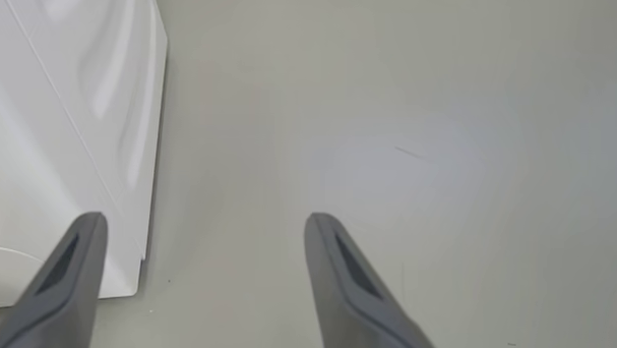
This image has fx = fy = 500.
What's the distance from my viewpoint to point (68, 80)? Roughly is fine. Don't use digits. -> thirteen inches
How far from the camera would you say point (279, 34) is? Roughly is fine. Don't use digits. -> twenty-eight inches
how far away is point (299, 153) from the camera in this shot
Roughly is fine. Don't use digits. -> twenty-two inches
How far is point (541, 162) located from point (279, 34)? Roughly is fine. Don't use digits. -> fourteen inches
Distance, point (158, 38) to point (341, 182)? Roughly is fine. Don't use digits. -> twelve inches
